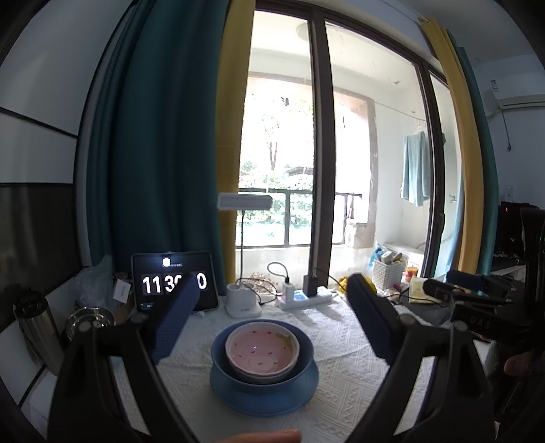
- Depth of pixel 142,216 minus depth of the white textured tablecloth at 343,375? No need to be exact. Tell me briefly.
- That's about 21 cm.
- Depth of the pink bowl at 262,349 minus depth of the lighter blue plate at 263,395? No need to be exact. Tell me briefly.
- That's about 12 cm.
- Depth of pixel 274,181 minus depth of pixel 391,257? No need to be exact. Tell me briefly.
- That's about 21 cm.
- Depth of pixel 213,167 minus depth of the dark blue bowl at 217,354? No need to be exact. Tell me briefly.
- That's about 26 cm.
- Distance of pixel 185,77 from the lens? No need to be exact. Tell me briefly.
- About 47 cm from the camera.
- Pixel 185,77 and the lighter blue plate at 263,395: distance? No need to be exact. Tell me briefly.
- Estimated: 76 cm.
- how far away is pixel 217,182 from the camera in this shot
No need to be exact. Tell me briefly.
- The camera is 57 cm from pixel 217,182.
